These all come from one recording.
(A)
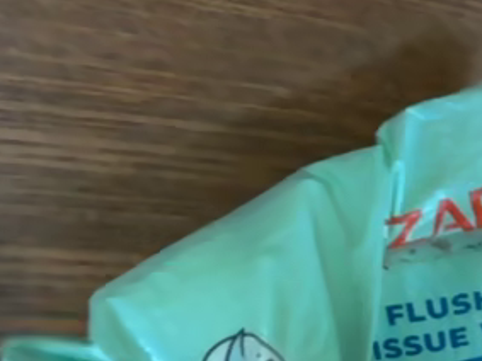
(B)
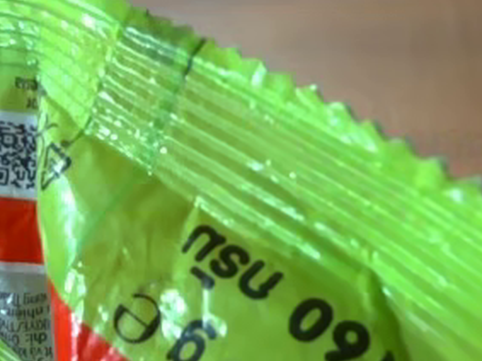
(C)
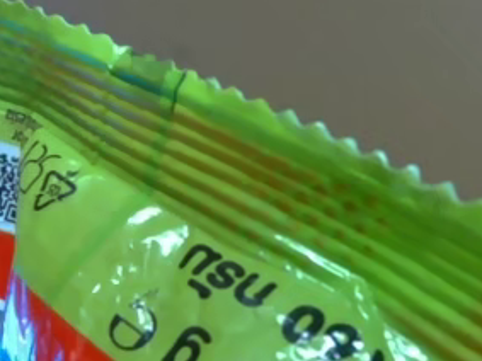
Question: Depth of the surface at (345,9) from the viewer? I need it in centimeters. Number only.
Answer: 24.2

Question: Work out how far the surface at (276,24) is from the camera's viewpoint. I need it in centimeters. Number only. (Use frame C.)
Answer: 24.0

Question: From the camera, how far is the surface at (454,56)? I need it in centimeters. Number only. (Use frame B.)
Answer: 28.3

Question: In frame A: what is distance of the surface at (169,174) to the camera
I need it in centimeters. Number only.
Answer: 10.7

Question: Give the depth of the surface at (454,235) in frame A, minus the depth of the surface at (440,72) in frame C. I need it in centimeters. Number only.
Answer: -17.7

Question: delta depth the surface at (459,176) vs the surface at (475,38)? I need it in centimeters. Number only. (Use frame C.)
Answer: 4.5

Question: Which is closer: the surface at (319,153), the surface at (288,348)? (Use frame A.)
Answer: surface at (288,348)

